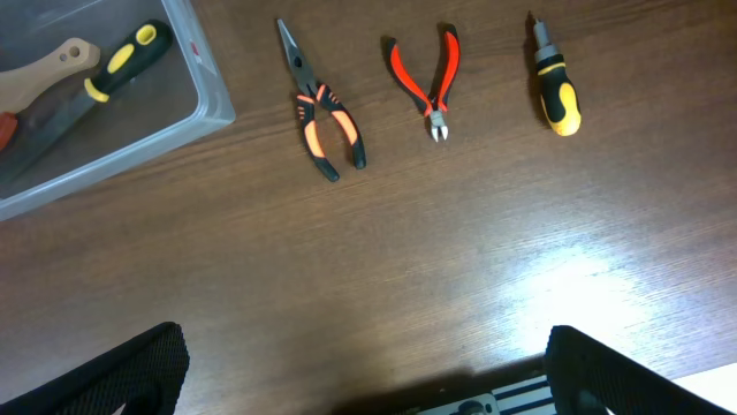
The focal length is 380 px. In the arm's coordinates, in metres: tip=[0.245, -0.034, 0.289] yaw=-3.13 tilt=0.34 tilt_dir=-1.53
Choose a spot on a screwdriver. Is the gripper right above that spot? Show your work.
Screwdriver: at (561, 108)
Where the gripper would land: (369, 215)
Gap right in the picture ≈ 0.183 m
Gap up in the picture ≈ 0.106 m
Picture right, in the arm's axes = (cos(yaw), sin(yaw)) = (cos(-3.13), sin(-3.13)) = (-1.000, -0.012)
Picture up, in the arm's axes = (-sin(yaw), cos(yaw)) = (0.012, -1.000)
Move = gap right × picture right + gap up × picture up = 0.183 × (-1.000, -0.012) + 0.106 × (0.012, -1.000) = (-0.182, -0.108) m
New position = tip + move = (0.245, -0.034) + (-0.182, -0.108) = (0.063, -0.142) m
Length of the move = √((-0.182)² + (-0.108)²) = 0.212 m
Lined up (within 0.02 m)? 0.212 ≥ 0.02, so no
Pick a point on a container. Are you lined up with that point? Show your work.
Container: at (169, 107)
Where the gripper would land: (369, 215)
Gap right in the picture ≈ -0.209 m
Gap up in the picture ≈ 0.111 m
Picture right, in the arm's axes = (cos(yaw), sin(yaw)) = (cos(-3.13), sin(-3.13)) = (-1.000, -0.012)
Picture up, in the arm's axes = (-sin(yaw), cos(yaw)) = (0.012, -1.000)
Move = gap right × picture right + gap up × picture up = -0.209 × (-1.000, -0.012) + 0.111 × (0.012, -1.000) = (0.210, -0.108) m
New position = tip + move = (0.245, -0.034) + (0.210, -0.108) = (0.455, -0.142) m
Length of the move = √(0.210² + (-0.108)²) = 0.236 m
Lined up (within 0.02 m)? 0.236 ≥ 0.02, so no
